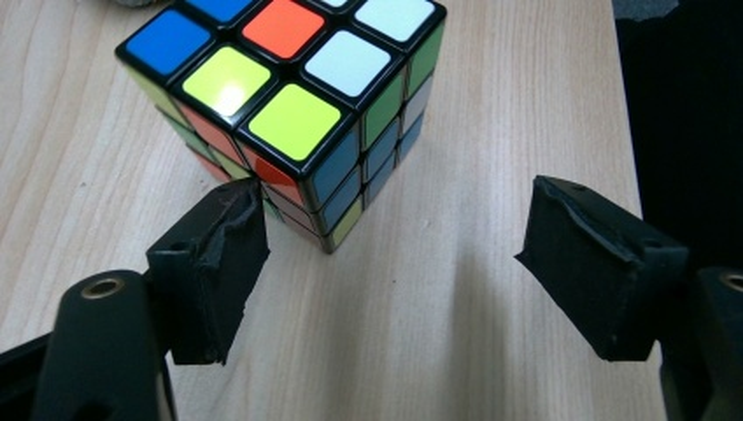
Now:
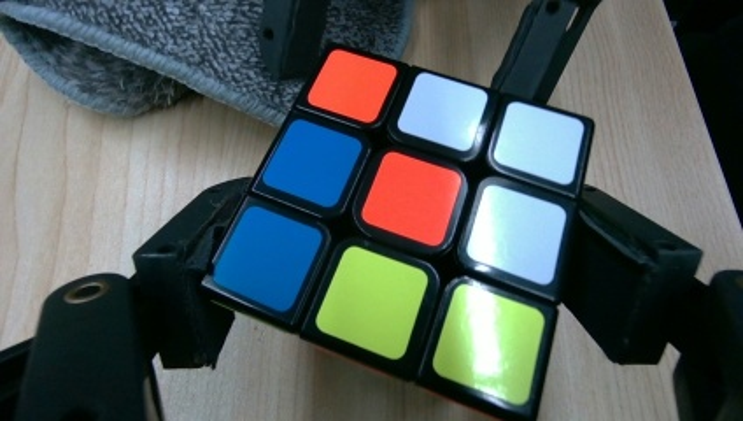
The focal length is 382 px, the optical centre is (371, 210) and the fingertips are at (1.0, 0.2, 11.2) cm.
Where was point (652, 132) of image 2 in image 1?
[571, 65]
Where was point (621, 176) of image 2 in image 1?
[535, 98]
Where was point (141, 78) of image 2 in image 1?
out of view
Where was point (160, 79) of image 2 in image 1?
out of view
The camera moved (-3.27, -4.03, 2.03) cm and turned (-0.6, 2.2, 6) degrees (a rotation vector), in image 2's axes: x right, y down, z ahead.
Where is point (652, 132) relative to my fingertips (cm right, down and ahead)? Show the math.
Match in image 1: (571, 65)
Lens distortion: small
Without the rotation = (571, 65) rotated by (0.6, -2.2, -6) degrees = (537, 44)
Parallax in x = 537 - 652 = -115 px
Pixels from centre = 537 - 371 = 166 px
Depth = (focal length × move right - pixels from centre × move ahead) / parallax = (382 × (-3.27) - 166 × 2.03) / (-115) = (-1249.14 - 336.98) / (-115) = -1586.12 / (-115) = 13.8 cm
Right of the camera ≈ 10.3 cm
Down from the camera ≈ -2.9 cm
Offset = (right, down, depth) - fingertips = (10.3, -2.9, 13.8) - (1.0, 0.2, 11.2) = (9.3, -3.1, 2.6) cm
Between the fingers? no
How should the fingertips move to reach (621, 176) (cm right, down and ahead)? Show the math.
Match in image 1: (535, 98)
Lens distortion: small
Without the rotation = (535, 98) rotated by (0.6, -2.2, -6) degrees = (506, 80)
Parallax in x = 506 - 621 = -115 px
Pixels from centre = 506 - 371 = 135 px
Depth = (focal length × move right - pixels from centre × move ahead) / parallax = (382 × (-3.27) - 135 × 2.03) / (-115) = (-1249.14 - 274.05) / (-115) = -1523.19 / (-115) = 13.2 cm
Right of the camera = (x - centre x) × depth / focal length = (621 - 371) × 13.2 / 382 = 8.6 cm
Down from the camera = (y - centre y) × depth / focal length = (176 - 210) × 13.2 / 382 = -1.2 cm
Offset = (right, down, depth) - fingertips = (8.6, -1.2, 13.2) - (1.0, 0.2, 11.2) = (7.6, -1.4, 2.0) cm
Between the fingers? no
